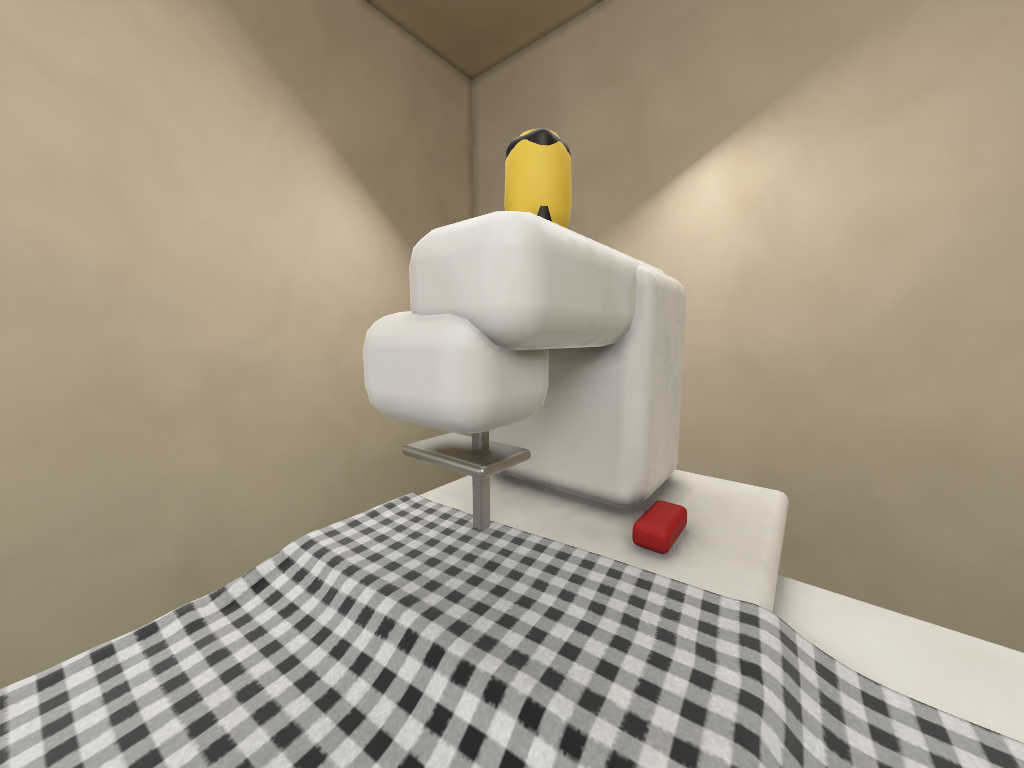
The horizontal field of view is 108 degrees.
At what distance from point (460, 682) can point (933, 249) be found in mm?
1731

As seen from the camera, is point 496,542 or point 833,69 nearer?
point 496,542

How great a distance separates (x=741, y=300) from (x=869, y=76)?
2.494 ft

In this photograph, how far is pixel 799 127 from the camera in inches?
52.38

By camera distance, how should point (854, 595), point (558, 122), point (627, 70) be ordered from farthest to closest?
point (558, 122)
point (627, 70)
point (854, 595)

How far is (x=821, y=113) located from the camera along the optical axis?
4.235 ft

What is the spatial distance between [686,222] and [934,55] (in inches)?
30.13

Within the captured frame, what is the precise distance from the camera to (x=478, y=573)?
461 mm

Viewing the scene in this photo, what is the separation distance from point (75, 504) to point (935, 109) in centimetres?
287.2

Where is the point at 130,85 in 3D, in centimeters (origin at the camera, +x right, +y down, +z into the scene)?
(-118.6, -92.8, 116.1)

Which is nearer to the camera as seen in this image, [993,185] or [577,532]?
[577,532]

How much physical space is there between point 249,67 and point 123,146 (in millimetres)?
550

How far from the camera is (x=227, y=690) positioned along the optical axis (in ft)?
1.135

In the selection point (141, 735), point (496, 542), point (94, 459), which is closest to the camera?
point (141, 735)

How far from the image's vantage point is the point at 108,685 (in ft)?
1.153

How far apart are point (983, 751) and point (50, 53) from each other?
217.8 cm

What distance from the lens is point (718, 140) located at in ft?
4.877

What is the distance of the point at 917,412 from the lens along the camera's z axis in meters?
1.217

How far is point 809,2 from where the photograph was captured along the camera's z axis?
1283 mm

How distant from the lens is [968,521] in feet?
3.841

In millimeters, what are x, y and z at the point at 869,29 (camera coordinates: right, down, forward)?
(1150, -1140, 1201)

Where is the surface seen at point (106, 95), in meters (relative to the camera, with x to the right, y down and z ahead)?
(-1.221, -0.868, 1.124)

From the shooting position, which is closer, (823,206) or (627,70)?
(823,206)
